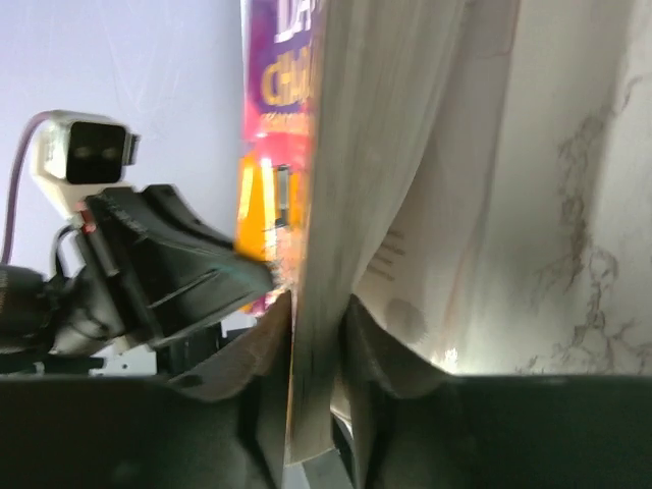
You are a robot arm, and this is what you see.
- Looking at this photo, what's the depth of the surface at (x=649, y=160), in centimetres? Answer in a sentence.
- The camera is separated from the surface at (x=649, y=160) by 8.7 centimetres.
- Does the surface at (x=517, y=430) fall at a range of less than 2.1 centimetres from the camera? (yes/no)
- No.
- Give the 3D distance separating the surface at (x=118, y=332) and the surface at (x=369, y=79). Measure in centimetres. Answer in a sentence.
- The vector from the surface at (x=118, y=332) to the surface at (x=369, y=79) has a length of 19.9 centimetres.
